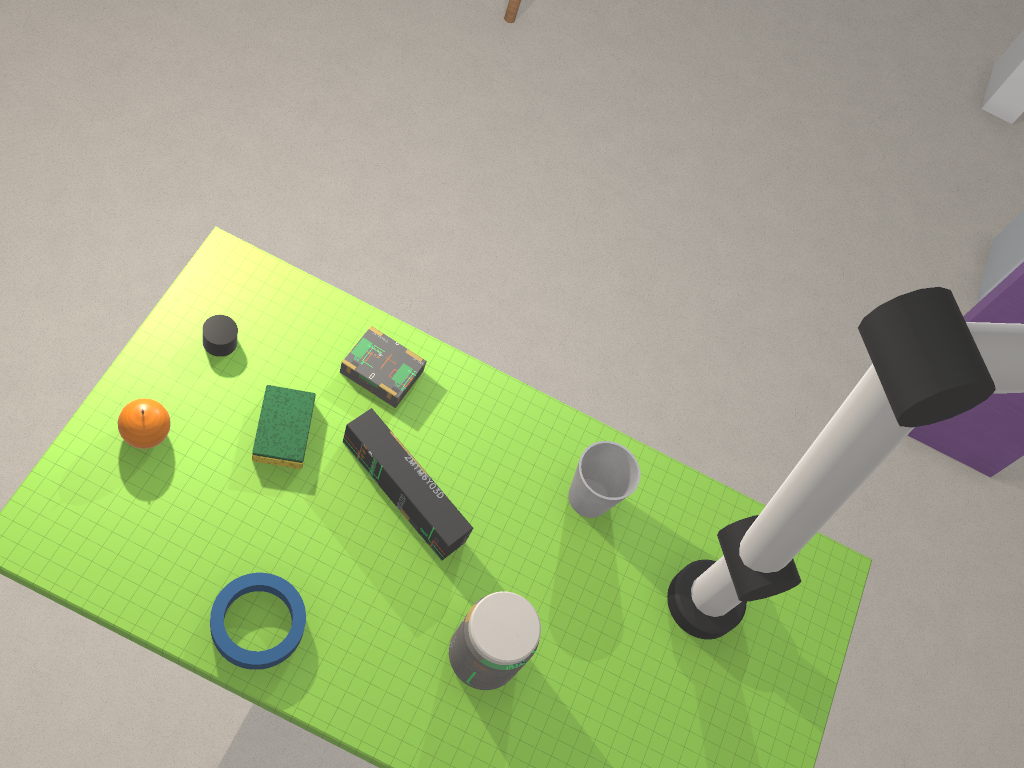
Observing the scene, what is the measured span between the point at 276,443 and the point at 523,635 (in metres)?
0.39

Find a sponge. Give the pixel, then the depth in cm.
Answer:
[283,427], 139.8 cm

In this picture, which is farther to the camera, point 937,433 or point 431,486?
point 937,433

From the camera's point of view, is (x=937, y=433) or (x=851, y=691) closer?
(x=851, y=691)

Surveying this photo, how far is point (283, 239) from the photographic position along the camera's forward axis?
242.8cm

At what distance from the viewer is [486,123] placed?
2698mm

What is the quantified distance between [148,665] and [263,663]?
809 mm

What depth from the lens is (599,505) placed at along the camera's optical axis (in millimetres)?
1406

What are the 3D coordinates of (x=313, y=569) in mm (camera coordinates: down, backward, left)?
(218, -1352, 234)

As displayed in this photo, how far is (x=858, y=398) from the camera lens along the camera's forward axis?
2.950 ft

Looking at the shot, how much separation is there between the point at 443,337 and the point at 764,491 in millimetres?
746

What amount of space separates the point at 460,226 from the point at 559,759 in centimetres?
146.6

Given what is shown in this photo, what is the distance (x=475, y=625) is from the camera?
123.7 cm

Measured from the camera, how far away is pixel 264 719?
197.5cm

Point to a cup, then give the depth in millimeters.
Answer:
(603, 477), 1472 millimeters

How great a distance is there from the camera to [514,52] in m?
2.82

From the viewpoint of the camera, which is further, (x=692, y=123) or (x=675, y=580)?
(x=692, y=123)

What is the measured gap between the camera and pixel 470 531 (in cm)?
136.9

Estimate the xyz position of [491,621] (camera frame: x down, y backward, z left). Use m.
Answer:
(0.257, -1.243, 0.022)
